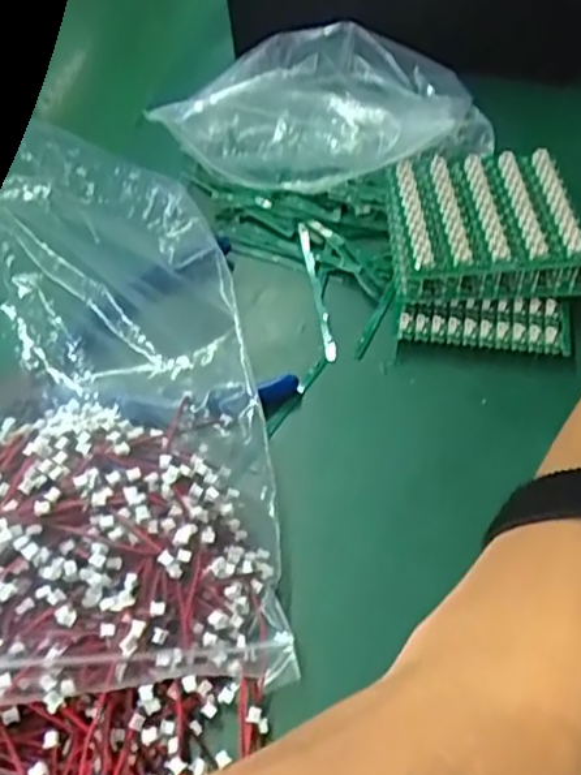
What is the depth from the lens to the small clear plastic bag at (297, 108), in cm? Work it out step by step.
Opposite edges: (178, 143), (458, 77)
True size across the view ~ 15.9 cm
Size in pixels = sqrt((458 - 178)**2 + (143 - 77)**2) = 288 px
Focal length ~ 760 px
Distance from the camera = focal length * true size / size in pixels = 760 * 15.9 / 288 = 42.0 cm
